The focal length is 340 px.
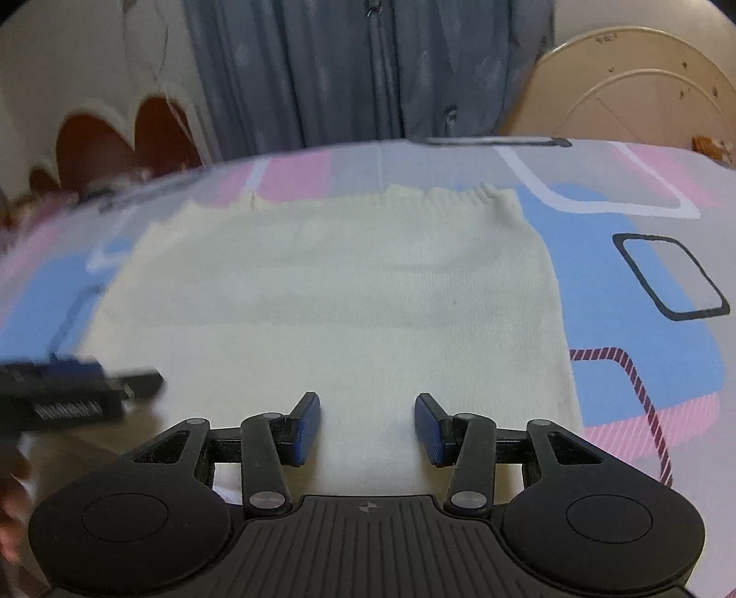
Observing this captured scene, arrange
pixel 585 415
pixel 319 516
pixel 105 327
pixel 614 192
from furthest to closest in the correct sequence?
pixel 614 192, pixel 105 327, pixel 585 415, pixel 319 516

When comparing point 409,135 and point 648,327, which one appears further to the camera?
point 409,135

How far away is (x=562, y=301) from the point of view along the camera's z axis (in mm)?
207

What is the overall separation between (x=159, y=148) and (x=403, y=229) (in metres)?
1.47

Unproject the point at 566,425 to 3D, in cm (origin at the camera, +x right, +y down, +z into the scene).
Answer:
(10.1, 5.5, 14.8)

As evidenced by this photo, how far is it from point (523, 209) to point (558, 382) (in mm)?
189

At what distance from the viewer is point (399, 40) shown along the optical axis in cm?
87.4

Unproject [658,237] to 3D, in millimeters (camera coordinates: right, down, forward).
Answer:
(284, -79, 240)

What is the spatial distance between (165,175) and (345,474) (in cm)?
144.1

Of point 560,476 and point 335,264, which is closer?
point 560,476

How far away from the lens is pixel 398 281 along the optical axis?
0.23 meters

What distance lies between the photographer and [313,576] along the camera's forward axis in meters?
0.04

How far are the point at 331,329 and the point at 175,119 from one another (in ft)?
4.76

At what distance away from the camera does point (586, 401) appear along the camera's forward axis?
0.514 feet

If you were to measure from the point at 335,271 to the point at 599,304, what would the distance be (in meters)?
0.19

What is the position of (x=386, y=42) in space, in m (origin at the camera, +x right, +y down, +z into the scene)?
(0.057, -0.946, 0.896)

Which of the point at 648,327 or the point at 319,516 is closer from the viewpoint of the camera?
the point at 319,516

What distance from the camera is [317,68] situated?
96.9 cm

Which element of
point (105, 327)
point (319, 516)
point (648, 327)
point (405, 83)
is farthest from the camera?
point (405, 83)

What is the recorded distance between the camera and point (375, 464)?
5.96 inches

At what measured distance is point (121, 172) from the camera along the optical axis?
3.985ft

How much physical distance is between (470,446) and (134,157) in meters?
1.75

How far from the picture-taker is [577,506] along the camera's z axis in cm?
4.8
